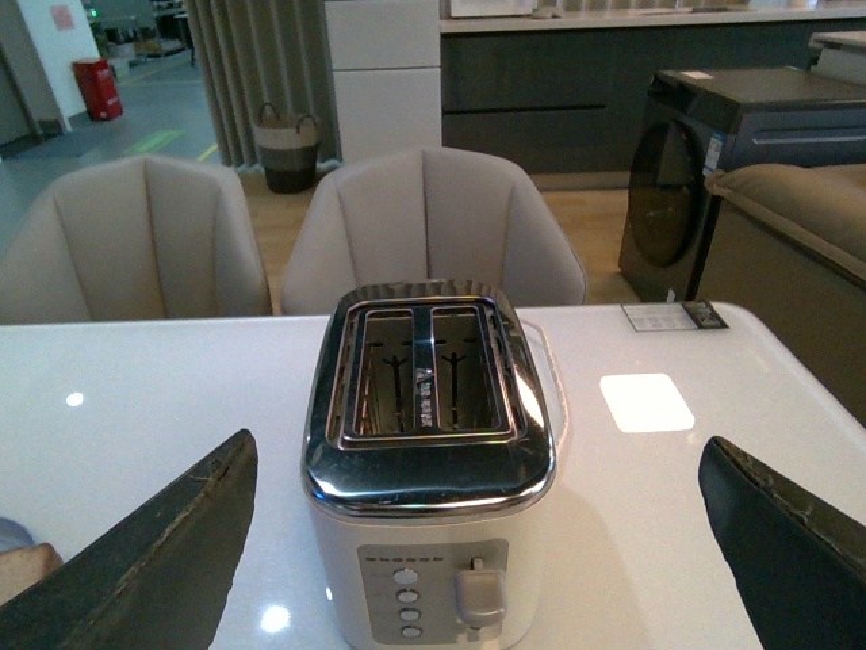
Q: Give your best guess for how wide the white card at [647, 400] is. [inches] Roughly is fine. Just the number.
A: 4
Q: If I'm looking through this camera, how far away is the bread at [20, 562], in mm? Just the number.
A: 431
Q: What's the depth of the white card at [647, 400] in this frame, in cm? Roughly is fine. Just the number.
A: 63
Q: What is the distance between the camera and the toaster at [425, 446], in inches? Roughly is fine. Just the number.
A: 12
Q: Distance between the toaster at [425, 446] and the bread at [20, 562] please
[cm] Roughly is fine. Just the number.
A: 37
